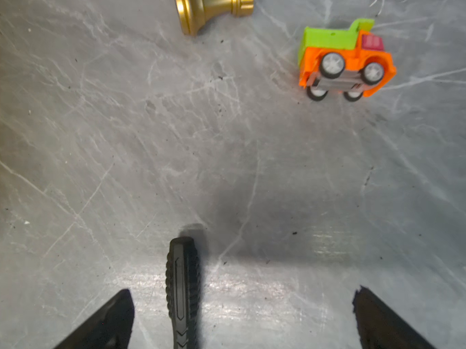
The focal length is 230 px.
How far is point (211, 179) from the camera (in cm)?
15.2
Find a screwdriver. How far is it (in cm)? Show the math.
Pixel: (182, 267)
Endpoints: (168, 308), (198, 308)
Size in the image = 198 - 168 = 30 px
Real size ≈ 1.8 cm
Depth = focal length * real size / size in the image = 230 * 1.8 / 30 = 13.8 cm
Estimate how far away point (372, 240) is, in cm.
14.8
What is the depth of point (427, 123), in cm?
14.7
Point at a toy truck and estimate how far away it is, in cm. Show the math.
Pixel: (345, 62)
Endpoints: (340, 30), (351, 101)
Size in the image = sqrt((351 - 340)^2 + (101 - 30)^2) = 72 px
Real size ≈ 4.0 cm
Depth = focal length * real size / size in the image = 230 * 4.0 / 72 = 12.8 cm
